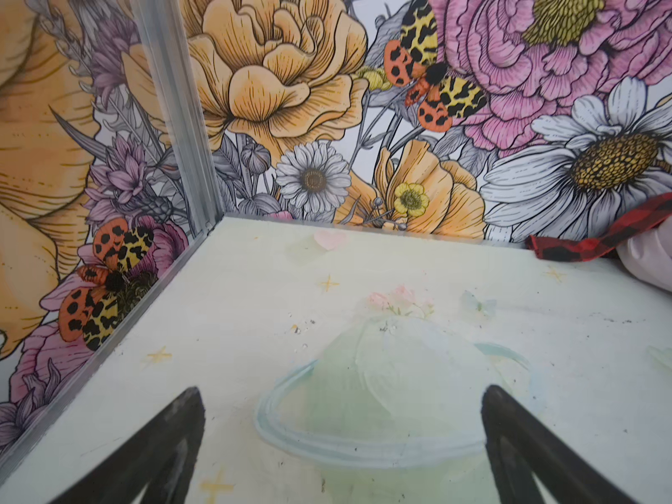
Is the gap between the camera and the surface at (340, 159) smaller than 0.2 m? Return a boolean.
false
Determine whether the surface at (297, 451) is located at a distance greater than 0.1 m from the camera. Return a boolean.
true
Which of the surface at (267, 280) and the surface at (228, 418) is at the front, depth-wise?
It looks like the surface at (228, 418) is nearer.
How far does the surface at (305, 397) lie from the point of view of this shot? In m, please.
Around 0.266 m.
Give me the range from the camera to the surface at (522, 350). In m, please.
The surface at (522, 350) sits about 0.305 m away.
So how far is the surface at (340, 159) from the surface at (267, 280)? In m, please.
Estimated: 0.214 m.
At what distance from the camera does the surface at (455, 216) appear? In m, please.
I'd estimate 0.479 m.
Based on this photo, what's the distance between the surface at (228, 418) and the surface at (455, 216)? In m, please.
I'd say 0.422 m.
